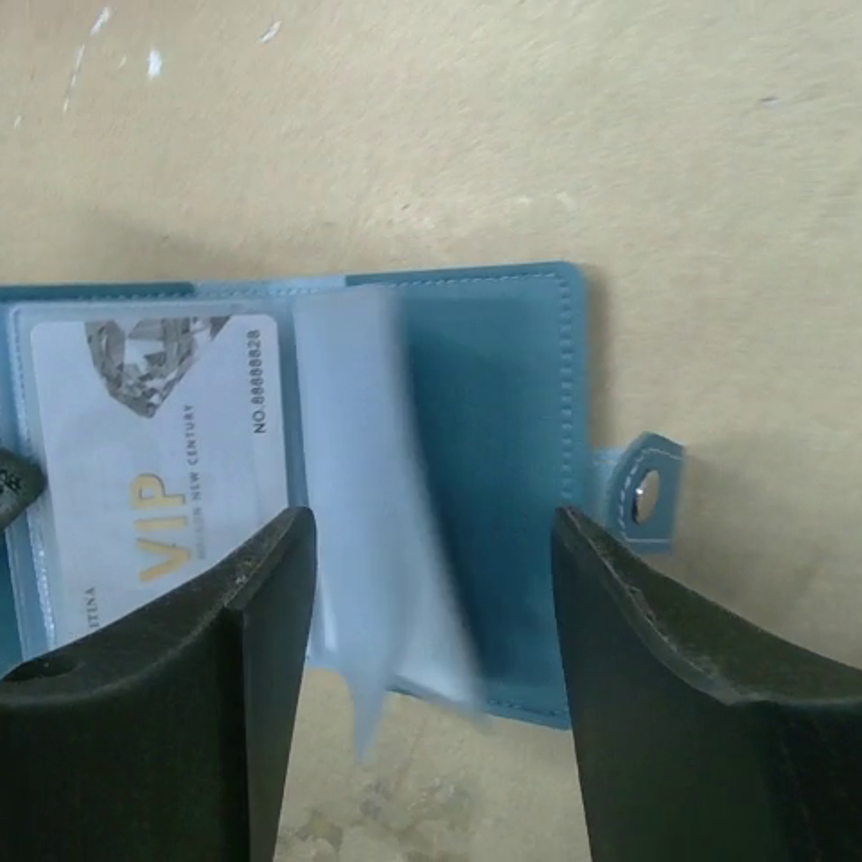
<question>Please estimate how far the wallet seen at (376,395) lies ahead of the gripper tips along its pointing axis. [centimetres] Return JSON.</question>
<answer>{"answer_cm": 3.6}</answer>
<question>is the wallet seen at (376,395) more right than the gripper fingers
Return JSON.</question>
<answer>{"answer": false}</answer>
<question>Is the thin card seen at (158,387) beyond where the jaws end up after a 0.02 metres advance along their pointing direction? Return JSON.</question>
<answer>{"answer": true}</answer>
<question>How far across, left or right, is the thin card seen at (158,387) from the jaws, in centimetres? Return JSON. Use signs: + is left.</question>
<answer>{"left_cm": 6.3}</answer>
